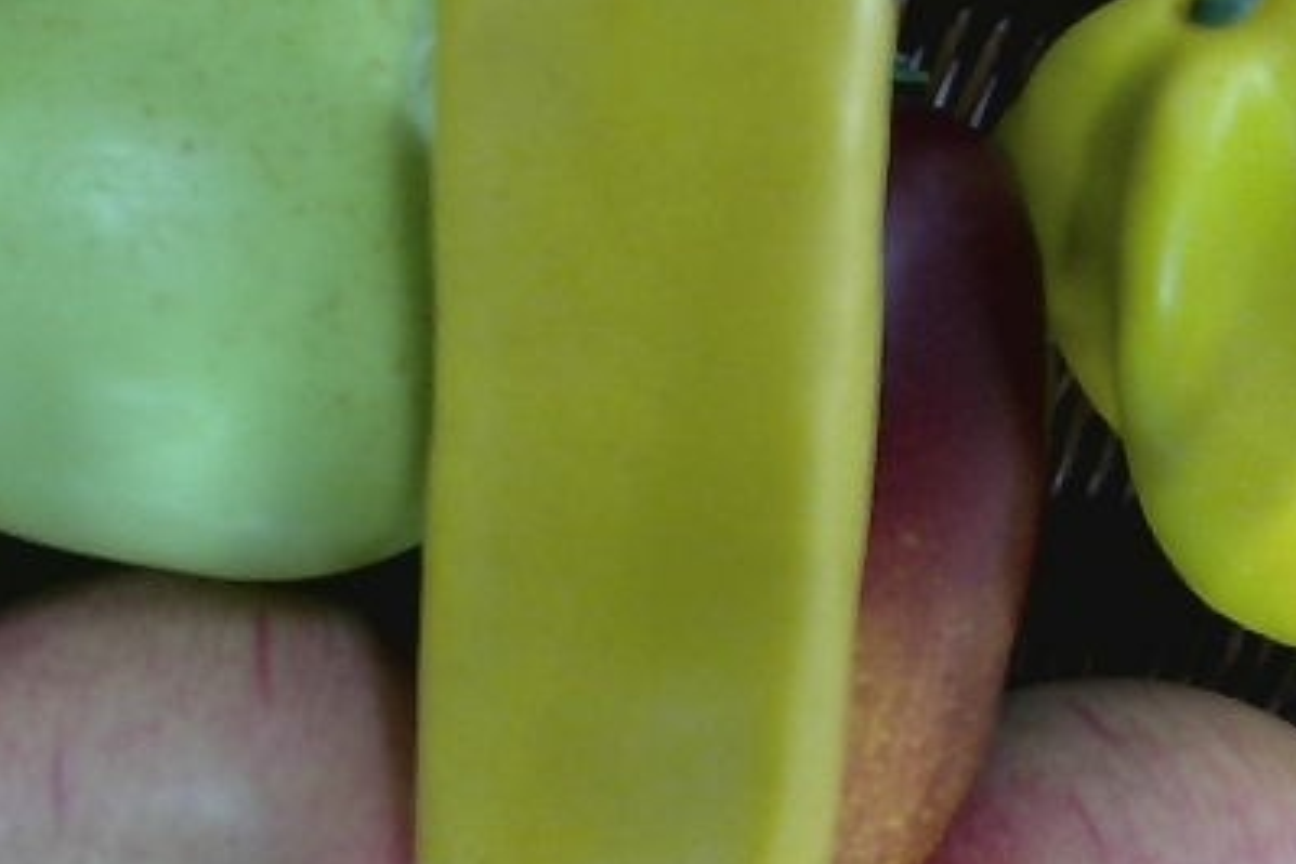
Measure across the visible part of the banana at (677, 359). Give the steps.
Real span ~ 3.3 cm
Opposite edges: (435, 349), (873, 368)
Span in pixels = sqrt((873 - 435)**2 + (368 - 349)**2) = 438 px
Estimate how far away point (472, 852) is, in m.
0.129
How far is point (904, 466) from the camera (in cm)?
15.4
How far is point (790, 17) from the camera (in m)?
0.099
